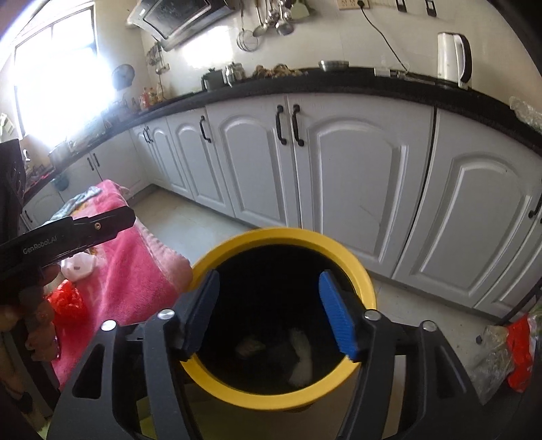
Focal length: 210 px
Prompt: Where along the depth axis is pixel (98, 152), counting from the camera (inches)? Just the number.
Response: 48.8

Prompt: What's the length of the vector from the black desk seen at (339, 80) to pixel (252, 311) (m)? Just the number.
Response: 0.553

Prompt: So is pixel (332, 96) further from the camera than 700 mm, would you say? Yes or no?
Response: no

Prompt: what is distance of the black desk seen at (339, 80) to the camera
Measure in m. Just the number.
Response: 0.376

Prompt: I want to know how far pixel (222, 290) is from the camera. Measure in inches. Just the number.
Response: 13.5

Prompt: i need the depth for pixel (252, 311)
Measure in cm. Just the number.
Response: 41.1

